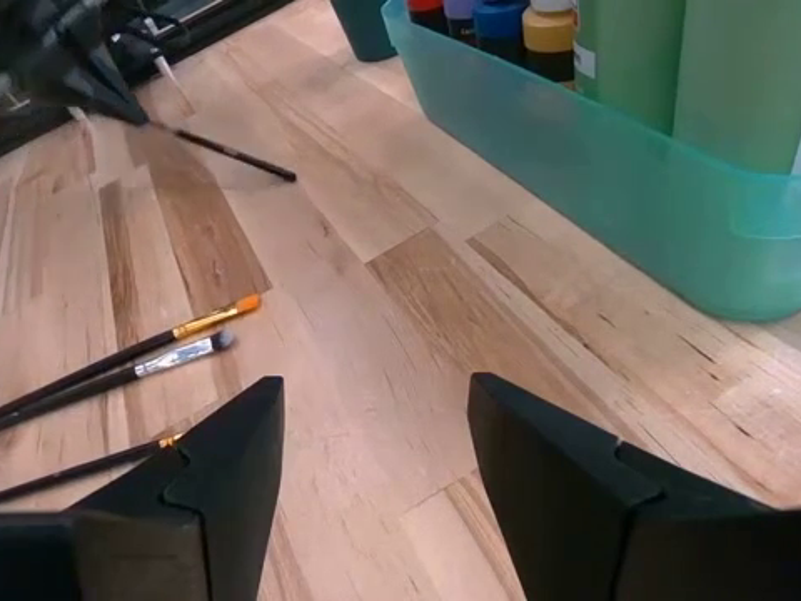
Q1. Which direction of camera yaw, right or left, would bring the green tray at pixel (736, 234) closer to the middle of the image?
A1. Right.

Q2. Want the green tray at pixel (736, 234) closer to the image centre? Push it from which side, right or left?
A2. Right.

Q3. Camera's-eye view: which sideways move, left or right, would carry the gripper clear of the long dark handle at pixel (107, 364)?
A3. Right.

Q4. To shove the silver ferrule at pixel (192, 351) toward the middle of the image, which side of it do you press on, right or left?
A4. Left.

